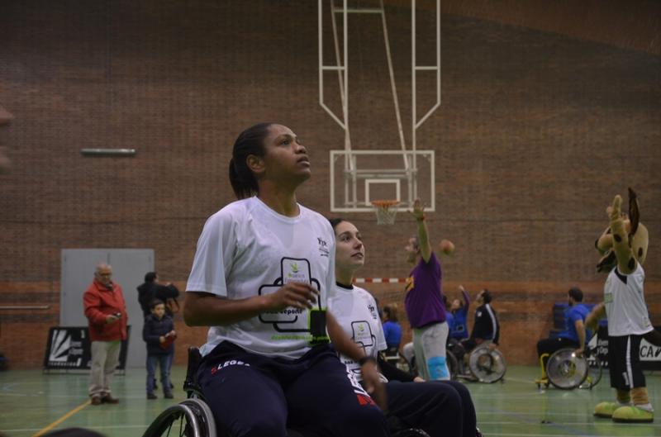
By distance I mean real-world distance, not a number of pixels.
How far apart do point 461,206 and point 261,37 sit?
594 cm

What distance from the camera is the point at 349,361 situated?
4.93 m

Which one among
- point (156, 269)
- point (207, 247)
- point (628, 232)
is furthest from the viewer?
point (156, 269)

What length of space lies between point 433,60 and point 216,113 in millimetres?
5074

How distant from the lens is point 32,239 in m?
20.7

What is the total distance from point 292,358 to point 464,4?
18914 mm

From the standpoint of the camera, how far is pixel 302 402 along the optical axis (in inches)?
138

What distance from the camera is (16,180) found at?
20.7 m

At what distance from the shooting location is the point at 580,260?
69.8 ft

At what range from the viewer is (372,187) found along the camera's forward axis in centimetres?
1702

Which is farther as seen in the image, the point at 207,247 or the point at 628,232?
the point at 628,232

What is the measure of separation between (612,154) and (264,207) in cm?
1897

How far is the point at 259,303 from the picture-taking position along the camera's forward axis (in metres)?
3.37

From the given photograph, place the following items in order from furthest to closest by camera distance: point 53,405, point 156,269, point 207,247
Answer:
point 156,269 > point 53,405 > point 207,247

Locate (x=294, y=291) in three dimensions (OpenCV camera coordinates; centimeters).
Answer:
(-13, 26, 329)

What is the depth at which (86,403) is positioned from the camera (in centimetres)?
1195

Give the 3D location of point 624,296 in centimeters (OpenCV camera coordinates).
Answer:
(299, 80, 945)

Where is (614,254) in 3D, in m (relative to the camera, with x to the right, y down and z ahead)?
(3.01, 0.38, 9.86)

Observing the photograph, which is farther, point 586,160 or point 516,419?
point 586,160

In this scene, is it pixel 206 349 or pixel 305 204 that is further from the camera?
pixel 305 204

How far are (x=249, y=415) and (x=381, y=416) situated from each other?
0.54 m

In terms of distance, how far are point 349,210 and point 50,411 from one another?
6998 mm

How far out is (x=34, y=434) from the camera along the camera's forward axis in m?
8.80
